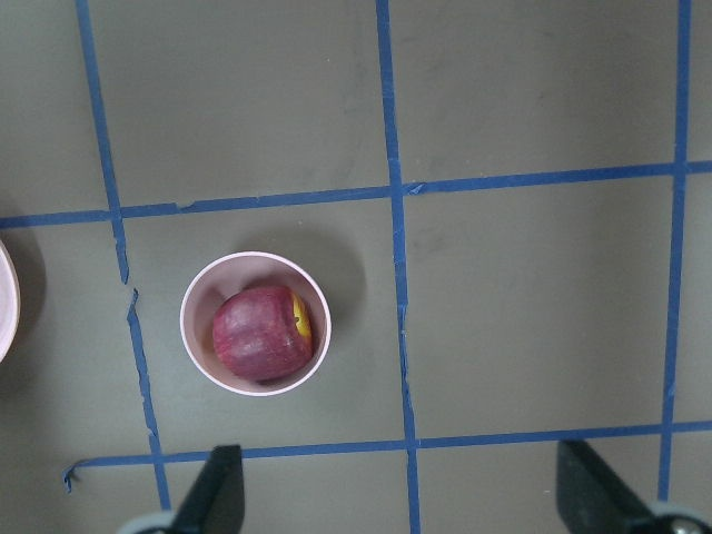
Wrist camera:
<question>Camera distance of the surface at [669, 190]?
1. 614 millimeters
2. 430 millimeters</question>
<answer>2</answer>
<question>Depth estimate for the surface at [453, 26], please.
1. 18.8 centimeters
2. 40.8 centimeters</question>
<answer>2</answer>
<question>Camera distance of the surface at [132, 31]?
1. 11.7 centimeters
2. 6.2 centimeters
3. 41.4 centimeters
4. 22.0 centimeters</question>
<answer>3</answer>
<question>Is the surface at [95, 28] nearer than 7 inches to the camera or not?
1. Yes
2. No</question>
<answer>2</answer>
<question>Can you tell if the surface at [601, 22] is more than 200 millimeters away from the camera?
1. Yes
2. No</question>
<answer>1</answer>
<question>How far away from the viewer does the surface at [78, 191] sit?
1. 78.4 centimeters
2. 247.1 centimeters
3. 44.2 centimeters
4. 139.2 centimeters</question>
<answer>3</answer>
